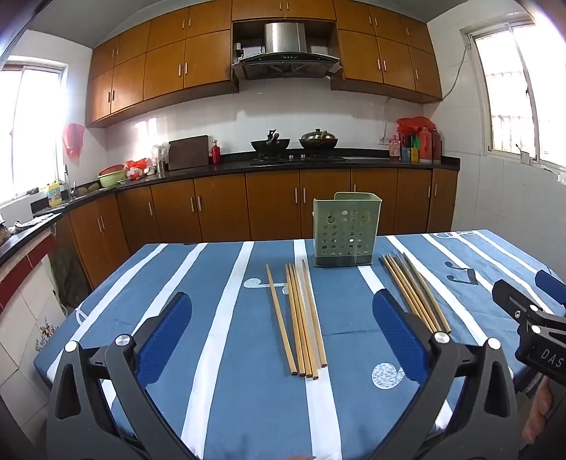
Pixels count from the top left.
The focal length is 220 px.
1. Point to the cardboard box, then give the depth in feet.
no cardboard box in view
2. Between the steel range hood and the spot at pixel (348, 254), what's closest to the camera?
the spot at pixel (348, 254)
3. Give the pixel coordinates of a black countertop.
(318, 164)
